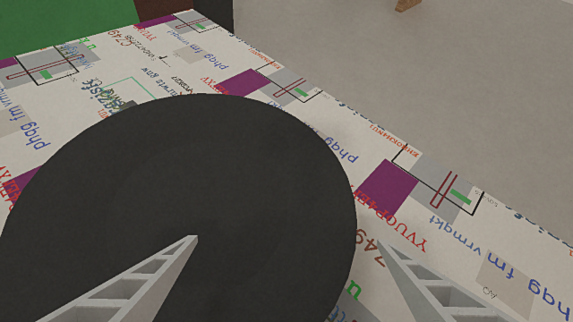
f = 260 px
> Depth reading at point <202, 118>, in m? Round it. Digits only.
0.2
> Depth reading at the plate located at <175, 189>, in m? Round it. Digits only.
0.2
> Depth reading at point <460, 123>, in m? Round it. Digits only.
1.4
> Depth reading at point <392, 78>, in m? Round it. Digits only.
1.6
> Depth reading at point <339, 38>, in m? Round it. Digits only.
1.8
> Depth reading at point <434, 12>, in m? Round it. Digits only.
2.3
